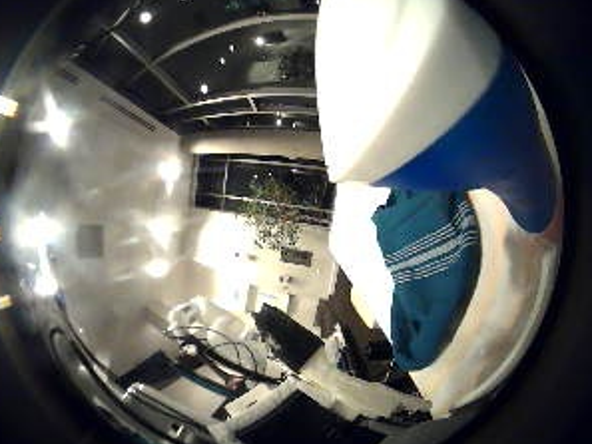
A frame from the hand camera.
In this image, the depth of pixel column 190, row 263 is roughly 3.491 m.
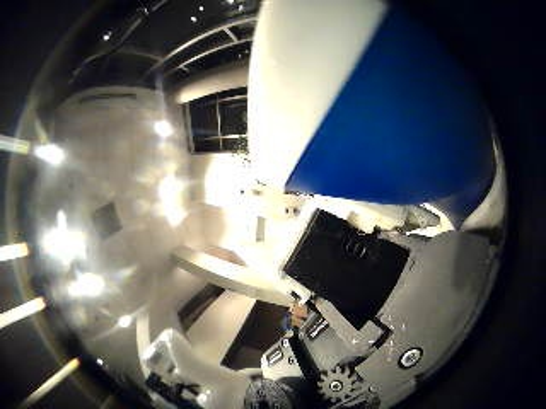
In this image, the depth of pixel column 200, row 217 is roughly 3.755 m.
